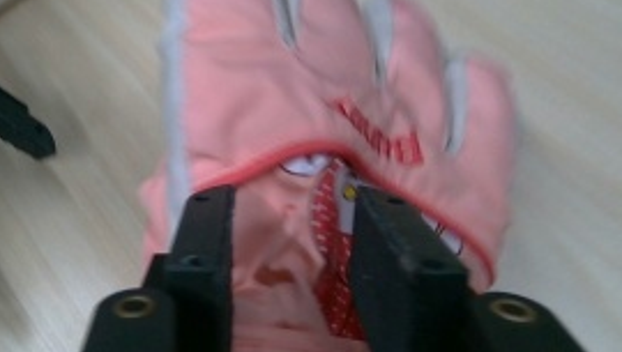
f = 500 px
Q: Pixel [102, 42] to pixel [517, 337], how far?
(a) 38.6 centimetres
(b) 23.9 centimetres
(c) 14.8 centimetres
(d) 62.2 centimetres
A: (b)
Q: Is the separation between pixel [365, 47] and the camera under 10 centimetres?
(a) No
(b) Yes
A: (a)
Q: In the actual world, pixel [392, 231] is how far from pixel [254, 31]?
(a) 2.6 centimetres
(b) 6.7 centimetres
(c) 4.2 centimetres
(d) 10.7 centimetres
A: (d)
Q: Could you estimate how far pixel [254, 31] is from the camera?
(a) 17.0 centimetres
(b) 28.8 centimetres
(c) 48.6 centimetres
A: (a)
Q: Compute the depth of pixel [392, 231] in camera coordinates.
(a) 8.7 centimetres
(b) 18.4 centimetres
A: (a)
Q: distance from camera to pixel [70, 196]?
(a) 20.9 centimetres
(b) 53.8 centimetres
(c) 33.5 centimetres
A: (a)
Q: is pixel [616, 111] behind pixel [517, 337] depth-wise
(a) Yes
(b) No
A: (a)
